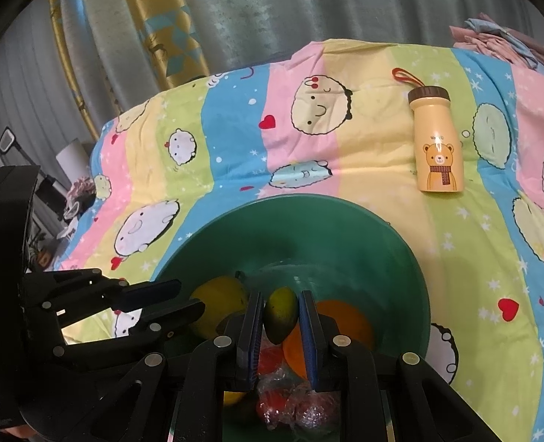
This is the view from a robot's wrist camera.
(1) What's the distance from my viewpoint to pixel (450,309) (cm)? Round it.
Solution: Approximately 15 centimeters.
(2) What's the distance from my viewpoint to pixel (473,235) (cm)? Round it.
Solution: Approximately 19 centimeters.
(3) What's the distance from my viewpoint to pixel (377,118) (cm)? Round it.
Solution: Approximately 29 centimeters.
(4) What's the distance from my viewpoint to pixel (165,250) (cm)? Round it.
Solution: Approximately 32 centimeters.
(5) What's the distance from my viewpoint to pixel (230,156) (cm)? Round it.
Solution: Approximately 40 centimeters.
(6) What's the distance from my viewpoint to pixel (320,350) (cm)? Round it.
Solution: Approximately 7 centimeters.
